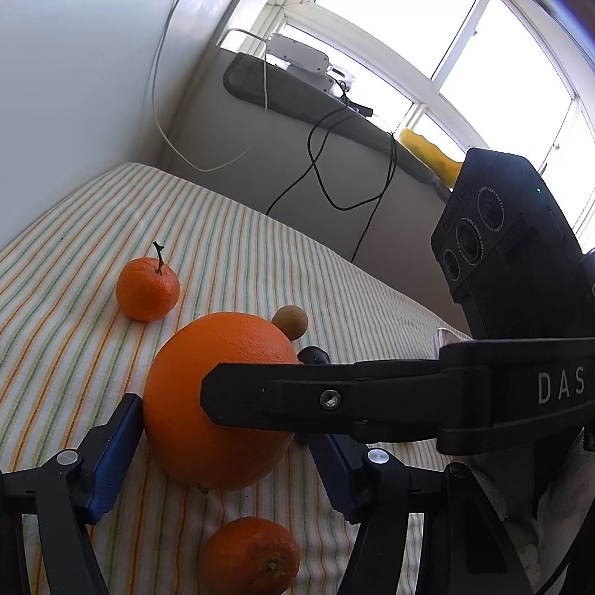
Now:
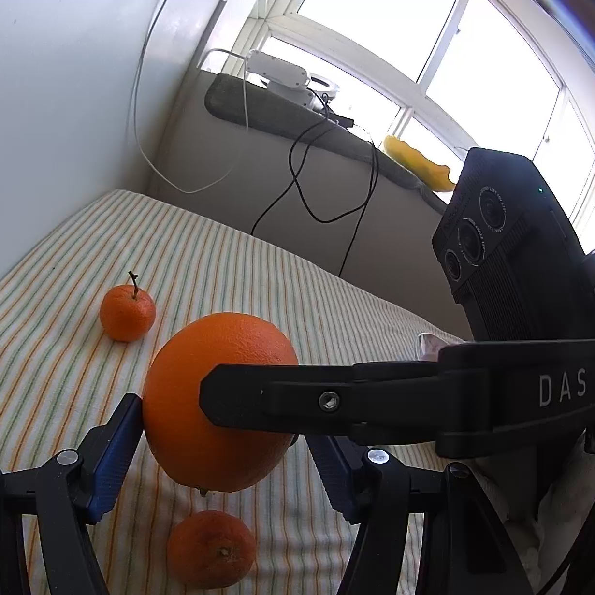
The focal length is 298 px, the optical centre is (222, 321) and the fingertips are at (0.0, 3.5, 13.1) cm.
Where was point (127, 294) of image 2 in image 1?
[150, 267]
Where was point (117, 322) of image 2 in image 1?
[137, 298]
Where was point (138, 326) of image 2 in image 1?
[162, 304]
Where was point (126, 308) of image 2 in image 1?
[149, 282]
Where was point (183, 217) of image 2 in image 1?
[201, 194]
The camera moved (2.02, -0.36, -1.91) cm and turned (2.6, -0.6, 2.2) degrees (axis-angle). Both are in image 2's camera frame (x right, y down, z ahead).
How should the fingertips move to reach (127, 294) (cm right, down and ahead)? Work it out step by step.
Same point in image 1: (150, 267)
Lens distortion: too large to triangulate
Depth by eye ≈ 17.9 cm
Right of the camera ≈ -6.0 cm
Down from the camera ≈ -1.7 cm
From the fingertips = (right, down, depth) − fingertips = (-6.0, -1.7, 17.9) − (0.0, 3.5, 13.1) = (-6.0, -5.2, 4.8) cm
Between the fingers? no
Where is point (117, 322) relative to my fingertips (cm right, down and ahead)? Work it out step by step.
Same point in image 1: (137, 298)
Lens distortion: too large to triangulate
Depth by eye ≈ 17.5 cm
Right of the camera ≈ -6.5 cm
Down from the camera ≈ 0.0 cm
From the fingertips = (right, down, depth) − fingertips = (-6.5, 0.0, 17.5) − (0.0, 3.5, 13.1) = (-6.5, -3.5, 4.4) cm
Between the fingers? no
